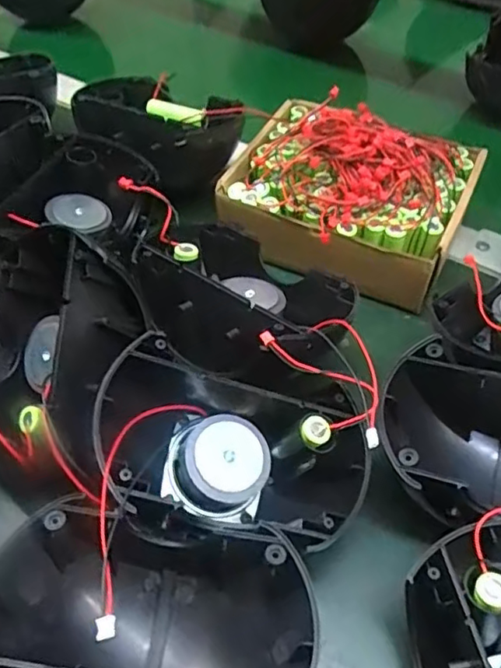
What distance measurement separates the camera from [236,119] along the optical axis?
0.43 m

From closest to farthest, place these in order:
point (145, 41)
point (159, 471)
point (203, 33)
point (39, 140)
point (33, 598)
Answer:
point (33, 598)
point (159, 471)
point (39, 140)
point (145, 41)
point (203, 33)

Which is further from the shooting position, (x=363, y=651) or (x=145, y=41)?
(x=145, y=41)

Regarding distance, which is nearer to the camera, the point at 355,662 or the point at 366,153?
the point at 355,662

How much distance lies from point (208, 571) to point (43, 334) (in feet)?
0.52

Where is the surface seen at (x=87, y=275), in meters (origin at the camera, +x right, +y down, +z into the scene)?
(-0.085, -0.030, 0.310)

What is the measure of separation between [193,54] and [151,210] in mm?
800

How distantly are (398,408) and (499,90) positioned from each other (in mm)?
387

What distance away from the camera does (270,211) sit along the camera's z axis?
405 millimetres

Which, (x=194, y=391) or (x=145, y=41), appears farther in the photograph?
(x=145, y=41)

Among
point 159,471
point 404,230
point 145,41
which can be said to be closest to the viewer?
point 159,471

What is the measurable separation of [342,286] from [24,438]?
0.19 m

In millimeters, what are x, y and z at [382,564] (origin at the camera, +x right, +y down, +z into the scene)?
(69, 121, 310)

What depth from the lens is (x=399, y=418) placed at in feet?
1.06

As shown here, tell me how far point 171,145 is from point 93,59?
39.9 centimetres

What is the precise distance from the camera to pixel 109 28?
0.83m

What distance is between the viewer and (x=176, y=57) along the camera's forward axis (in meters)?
1.06

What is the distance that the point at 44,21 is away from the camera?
0.73 metres

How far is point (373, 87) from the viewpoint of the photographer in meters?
0.70

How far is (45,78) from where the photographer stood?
0.50 m

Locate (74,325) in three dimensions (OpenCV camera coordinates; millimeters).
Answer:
(-92, -4, 309)

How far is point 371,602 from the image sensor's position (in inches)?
11.71

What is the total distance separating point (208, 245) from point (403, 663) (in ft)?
0.85
